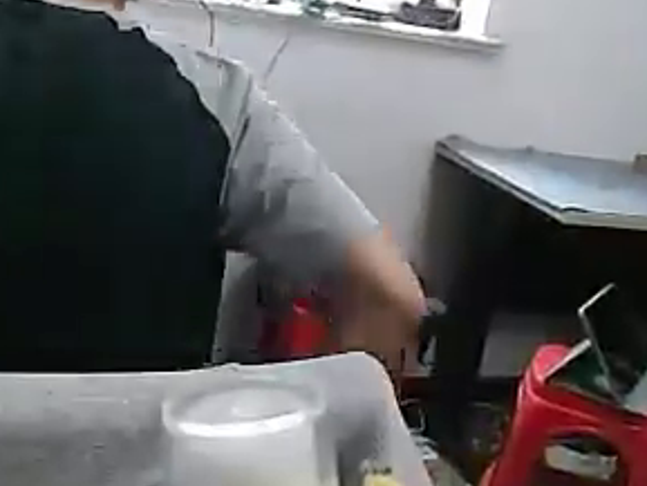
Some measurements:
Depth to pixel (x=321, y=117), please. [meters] It's roughly 2.379 m from the lens.
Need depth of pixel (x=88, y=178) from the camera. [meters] About 0.841 m from the camera.
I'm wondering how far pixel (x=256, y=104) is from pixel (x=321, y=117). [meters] Around 1.441 m.
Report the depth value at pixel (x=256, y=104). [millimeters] Depth: 948 mm.
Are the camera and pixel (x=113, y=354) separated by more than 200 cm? No.
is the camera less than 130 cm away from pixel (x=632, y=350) No.
